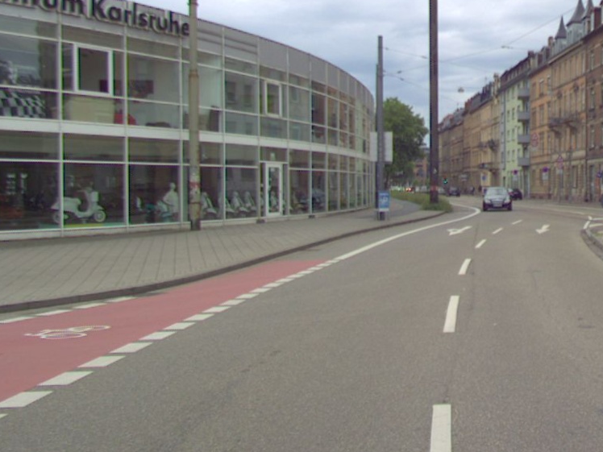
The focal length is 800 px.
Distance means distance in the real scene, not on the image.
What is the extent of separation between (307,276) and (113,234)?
1289 centimetres

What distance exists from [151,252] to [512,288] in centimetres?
1089

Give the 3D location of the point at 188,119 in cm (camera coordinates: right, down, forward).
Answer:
(-383, -368, 2978)

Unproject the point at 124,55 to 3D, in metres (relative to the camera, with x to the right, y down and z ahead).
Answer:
(-5.37, -5.22, 26.86)

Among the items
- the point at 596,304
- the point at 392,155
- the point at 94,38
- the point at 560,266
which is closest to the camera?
the point at 596,304

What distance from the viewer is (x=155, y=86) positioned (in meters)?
30.2

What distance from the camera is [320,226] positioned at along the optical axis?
102ft

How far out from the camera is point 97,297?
13.5 m

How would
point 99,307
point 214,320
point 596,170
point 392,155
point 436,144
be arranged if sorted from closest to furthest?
point 214,320 → point 99,307 → point 392,155 → point 436,144 → point 596,170

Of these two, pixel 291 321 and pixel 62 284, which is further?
pixel 62 284

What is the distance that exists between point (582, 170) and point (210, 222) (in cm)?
5153

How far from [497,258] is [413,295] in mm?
5928

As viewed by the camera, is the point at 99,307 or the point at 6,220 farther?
the point at 6,220

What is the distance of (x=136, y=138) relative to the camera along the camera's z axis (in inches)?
1074

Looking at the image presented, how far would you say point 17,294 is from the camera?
13.7 m

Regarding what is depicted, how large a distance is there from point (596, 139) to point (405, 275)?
58.3 meters

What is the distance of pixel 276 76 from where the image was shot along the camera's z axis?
35.4 meters

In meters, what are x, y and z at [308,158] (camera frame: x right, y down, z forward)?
(0.39, -2.93, 36.26)

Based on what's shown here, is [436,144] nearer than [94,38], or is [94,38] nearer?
[94,38]

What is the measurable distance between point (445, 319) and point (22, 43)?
849 inches

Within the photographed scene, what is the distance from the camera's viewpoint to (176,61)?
1122 inches

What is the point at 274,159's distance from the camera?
3344 cm

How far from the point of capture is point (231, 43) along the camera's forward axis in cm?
3075
